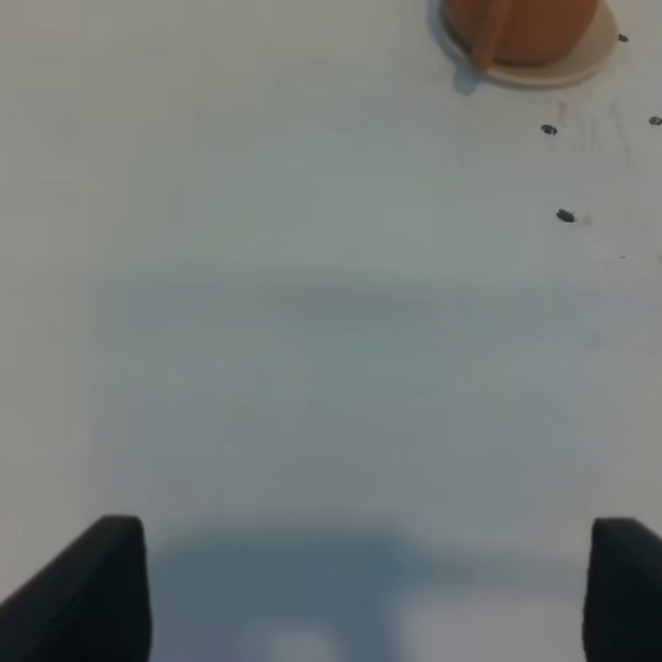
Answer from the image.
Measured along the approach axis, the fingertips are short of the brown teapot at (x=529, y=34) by 38.5 centimetres.
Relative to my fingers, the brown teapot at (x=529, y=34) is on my right.
